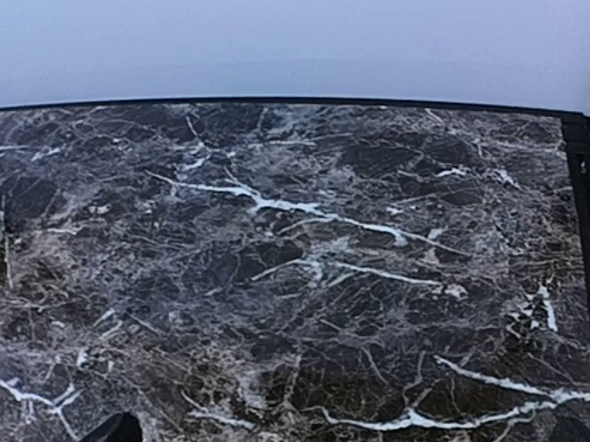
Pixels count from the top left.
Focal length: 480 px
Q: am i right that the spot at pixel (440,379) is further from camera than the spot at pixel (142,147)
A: No.
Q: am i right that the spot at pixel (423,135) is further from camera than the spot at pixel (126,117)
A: No.
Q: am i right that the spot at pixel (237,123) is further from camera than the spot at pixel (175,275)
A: Yes.
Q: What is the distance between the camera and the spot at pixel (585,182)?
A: About 39.9 cm.
